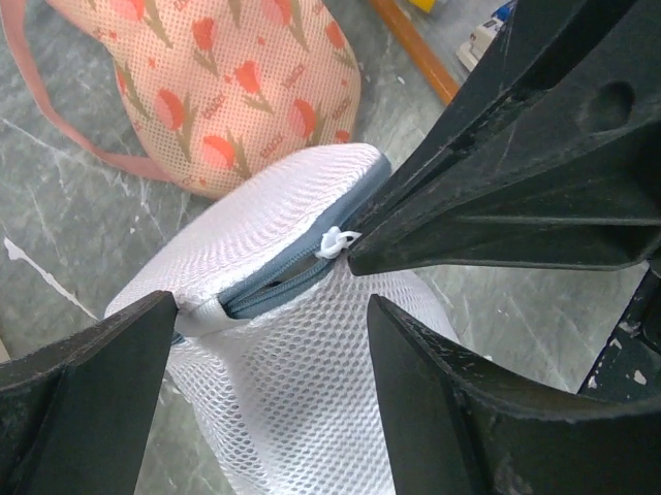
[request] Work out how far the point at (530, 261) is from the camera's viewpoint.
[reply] Roughly 13.3 centimetres.
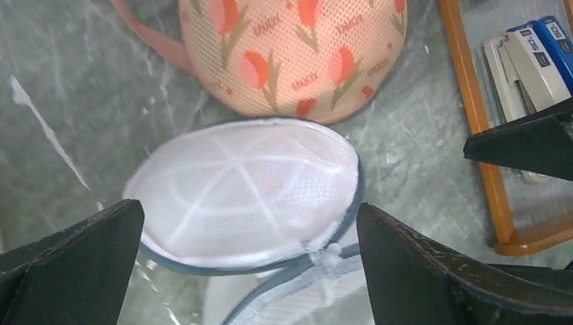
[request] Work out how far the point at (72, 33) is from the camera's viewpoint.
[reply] Roughly 30.3 centimetres.
